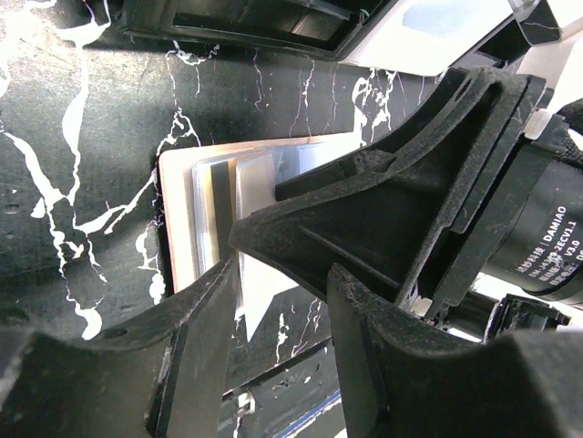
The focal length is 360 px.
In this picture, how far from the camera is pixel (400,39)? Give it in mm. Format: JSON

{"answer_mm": 210}

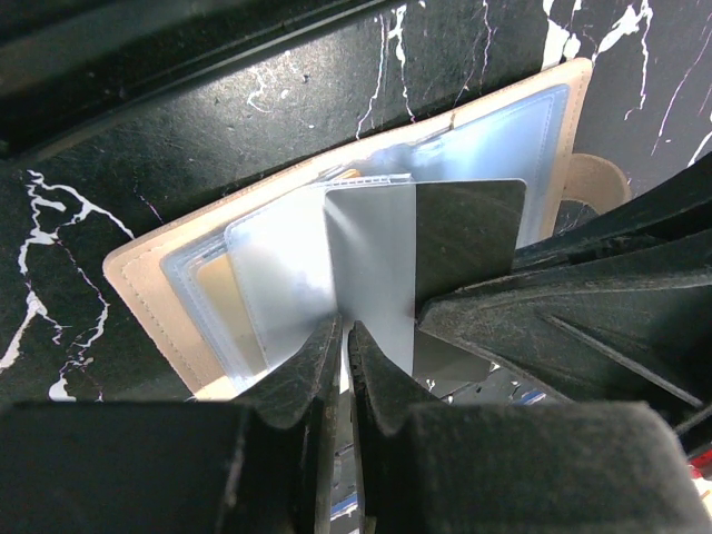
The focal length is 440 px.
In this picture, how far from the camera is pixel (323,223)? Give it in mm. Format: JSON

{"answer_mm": 121}

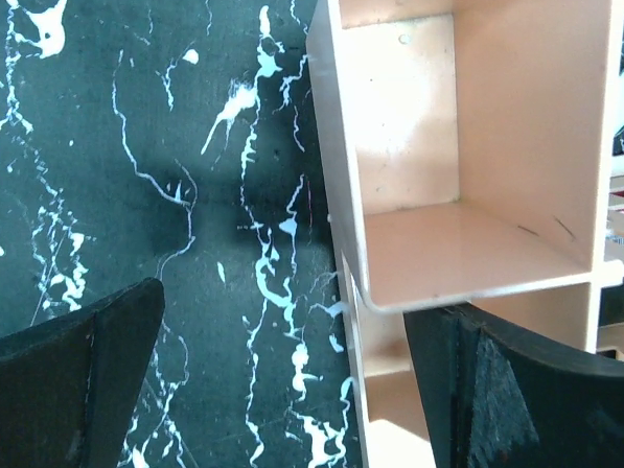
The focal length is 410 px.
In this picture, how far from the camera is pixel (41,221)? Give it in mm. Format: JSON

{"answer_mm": 181}

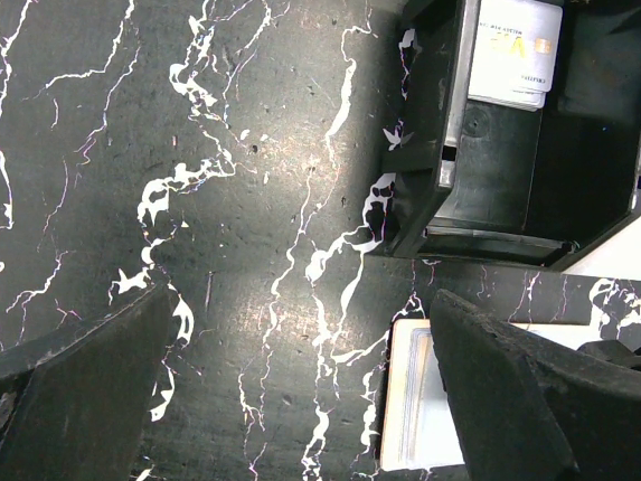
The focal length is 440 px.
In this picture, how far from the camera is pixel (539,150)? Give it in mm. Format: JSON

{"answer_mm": 300}

